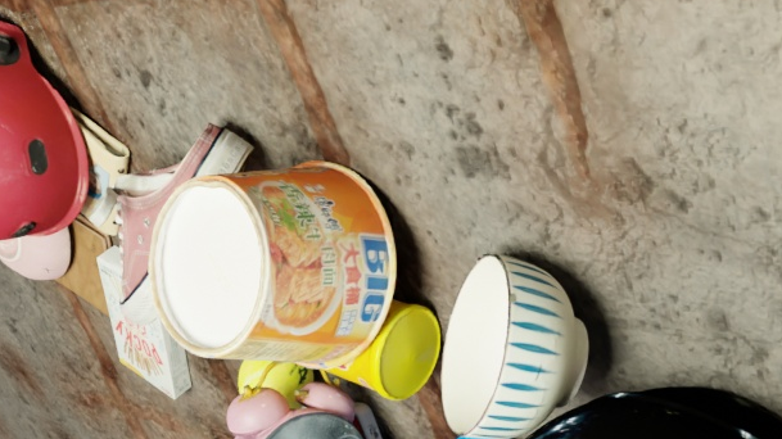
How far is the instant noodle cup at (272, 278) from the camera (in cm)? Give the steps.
Opposite edges: (148, 266), (396, 264)
Physical size ≈ 17.1 cm
Size in pixels = √((396 - 148)² + (266 - 264)²) = 248 px
Focal length ≈ 1180 px
Distance from the camera = focal length · physical size / size in pixels = 1180 · 17.1 / 248 = 81.4 cm
